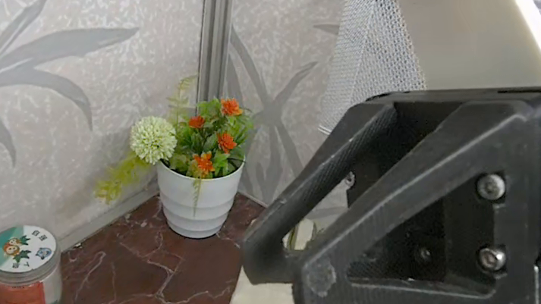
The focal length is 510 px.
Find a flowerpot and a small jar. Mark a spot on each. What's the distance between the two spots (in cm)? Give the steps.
Flowerpot: at (196, 203), depth ~ 71.9 cm
Small jar: at (19, 256), depth ~ 58.6 cm
Gap across the image ~ 20.4 cm
Depth gap = 71.9 - 58.6 = 13.3 cm
Total distance = sqrt(gap across the image**2 + depth gap**2) = sqrt(20.4**2 + 13.3**2) = 24.4 cm
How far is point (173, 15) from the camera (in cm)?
76.8
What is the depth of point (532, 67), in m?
0.165
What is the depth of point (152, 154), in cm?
68.9
